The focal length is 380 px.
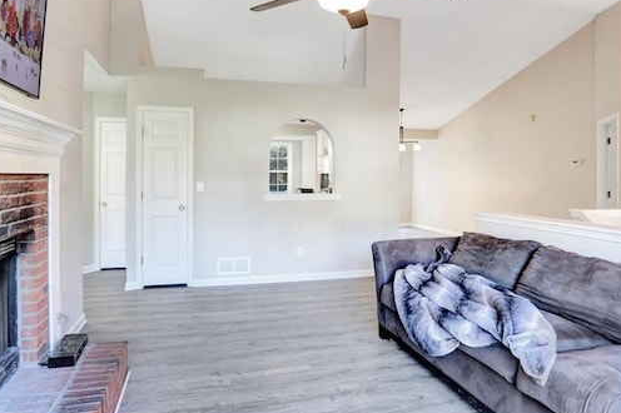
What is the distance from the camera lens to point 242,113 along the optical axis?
4496 mm

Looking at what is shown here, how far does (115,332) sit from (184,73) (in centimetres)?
275

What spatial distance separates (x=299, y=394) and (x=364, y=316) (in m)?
1.39

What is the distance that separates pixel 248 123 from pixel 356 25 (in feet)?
6.96

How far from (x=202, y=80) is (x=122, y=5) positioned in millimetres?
1117

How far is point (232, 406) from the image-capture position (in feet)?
7.20

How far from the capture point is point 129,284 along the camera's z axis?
434cm

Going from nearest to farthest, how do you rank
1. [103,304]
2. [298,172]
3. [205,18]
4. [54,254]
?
[54,254], [103,304], [205,18], [298,172]

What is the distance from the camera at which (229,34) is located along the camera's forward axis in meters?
4.80

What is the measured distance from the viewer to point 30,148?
2.03m

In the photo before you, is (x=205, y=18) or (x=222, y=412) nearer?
(x=222, y=412)

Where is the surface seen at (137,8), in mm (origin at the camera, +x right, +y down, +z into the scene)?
(-1890, -2164, 4072)

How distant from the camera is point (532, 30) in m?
5.30

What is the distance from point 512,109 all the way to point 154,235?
6152 mm

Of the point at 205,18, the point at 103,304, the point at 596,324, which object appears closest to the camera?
the point at 596,324

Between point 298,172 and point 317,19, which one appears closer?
point 317,19

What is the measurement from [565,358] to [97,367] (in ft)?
7.62

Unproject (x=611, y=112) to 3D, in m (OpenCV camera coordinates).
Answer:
(3.86, -1.22, 4.90)

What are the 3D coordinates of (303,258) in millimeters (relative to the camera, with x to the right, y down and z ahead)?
(-87, 637, 4803)

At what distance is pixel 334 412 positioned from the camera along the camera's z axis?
7.04 ft

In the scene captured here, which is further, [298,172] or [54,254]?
[298,172]

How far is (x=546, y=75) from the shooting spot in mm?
5976

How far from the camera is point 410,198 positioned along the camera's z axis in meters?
10.4
